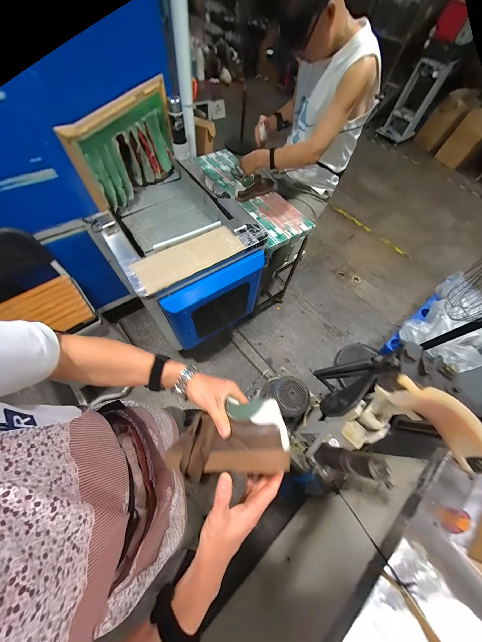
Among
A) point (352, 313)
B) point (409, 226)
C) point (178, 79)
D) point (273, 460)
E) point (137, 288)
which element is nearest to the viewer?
point (273, 460)

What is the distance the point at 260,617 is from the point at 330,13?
200.9 cm

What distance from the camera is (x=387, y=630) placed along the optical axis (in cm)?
48.4

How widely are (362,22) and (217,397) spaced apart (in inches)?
52.27

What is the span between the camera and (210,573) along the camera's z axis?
0.910 ft

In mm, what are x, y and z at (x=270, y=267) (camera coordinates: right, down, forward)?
(176, -320, 1263)

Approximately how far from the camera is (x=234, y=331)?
1.494m

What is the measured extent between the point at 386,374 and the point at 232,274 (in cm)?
63.4

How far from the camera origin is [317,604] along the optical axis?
58.0cm

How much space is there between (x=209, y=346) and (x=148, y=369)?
3.495 ft

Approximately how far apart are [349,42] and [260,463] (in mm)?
1325

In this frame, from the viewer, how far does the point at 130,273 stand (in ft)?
2.503

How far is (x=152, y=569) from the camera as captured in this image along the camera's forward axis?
0.434 meters

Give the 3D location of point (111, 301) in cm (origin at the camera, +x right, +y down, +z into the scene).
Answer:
(-78.7, -11.7, 128.9)

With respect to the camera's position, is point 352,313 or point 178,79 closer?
point 178,79

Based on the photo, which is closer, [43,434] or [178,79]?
[43,434]

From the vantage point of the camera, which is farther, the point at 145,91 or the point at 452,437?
the point at 145,91

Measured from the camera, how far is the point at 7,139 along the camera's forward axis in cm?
60.3

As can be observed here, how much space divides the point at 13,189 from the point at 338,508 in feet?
5.449

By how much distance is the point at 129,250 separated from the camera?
2.963ft

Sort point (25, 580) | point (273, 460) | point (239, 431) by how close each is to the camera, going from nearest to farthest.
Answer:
point (25, 580)
point (273, 460)
point (239, 431)

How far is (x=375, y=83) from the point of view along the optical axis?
0.838 metres

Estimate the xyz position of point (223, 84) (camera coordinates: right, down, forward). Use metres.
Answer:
(-0.132, -1.800, 1.607)
